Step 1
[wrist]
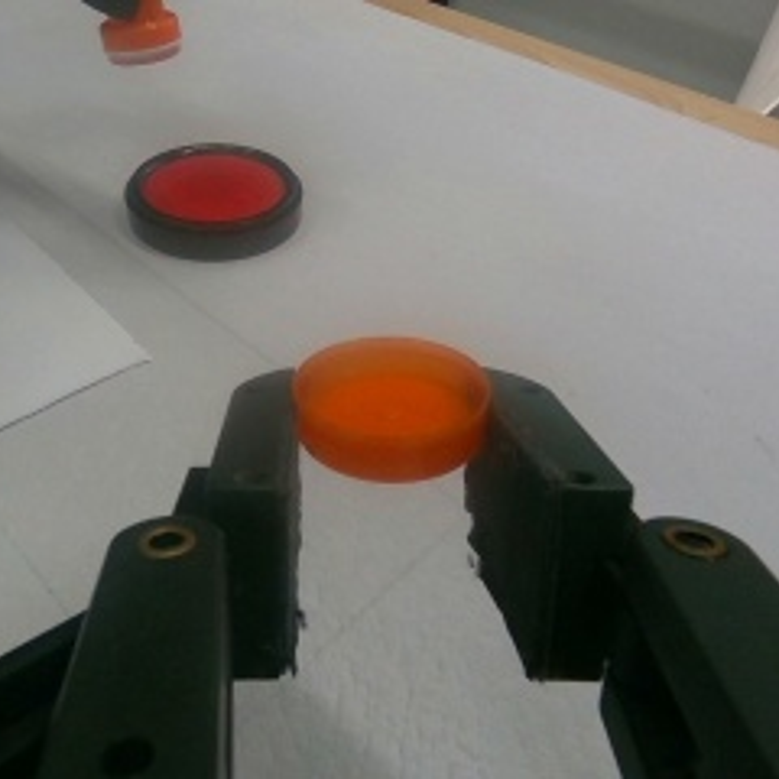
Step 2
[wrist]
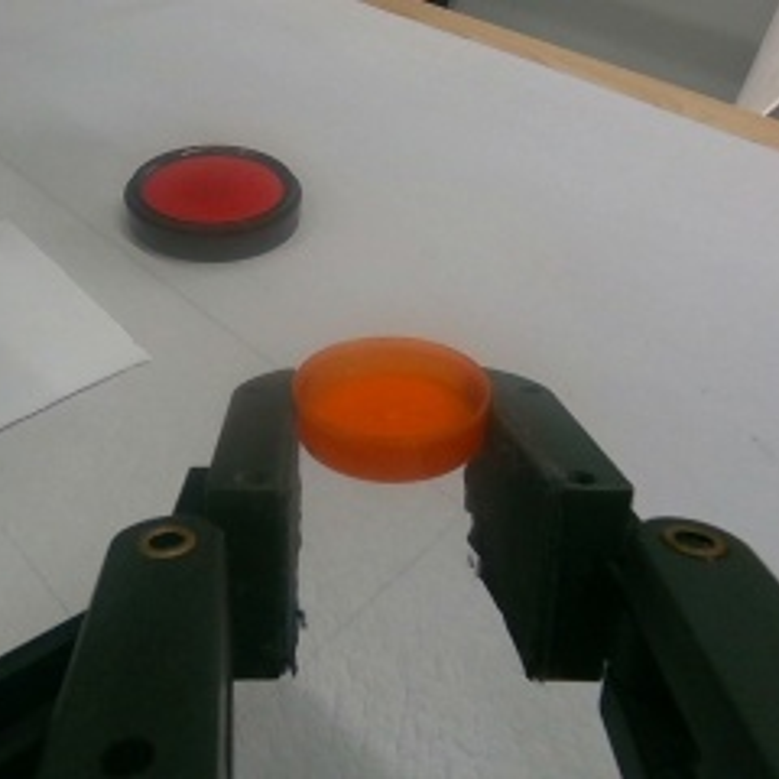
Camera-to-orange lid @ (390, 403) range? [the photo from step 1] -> About 3 inches.
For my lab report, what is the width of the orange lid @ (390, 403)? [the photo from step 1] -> About 1 inch.
